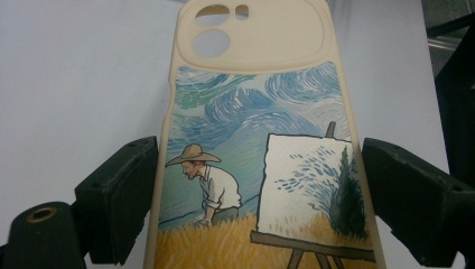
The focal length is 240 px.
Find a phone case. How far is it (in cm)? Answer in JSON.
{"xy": [261, 205], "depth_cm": 7.6}
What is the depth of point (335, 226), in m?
0.07
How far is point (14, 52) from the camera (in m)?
0.25
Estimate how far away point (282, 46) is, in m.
0.10
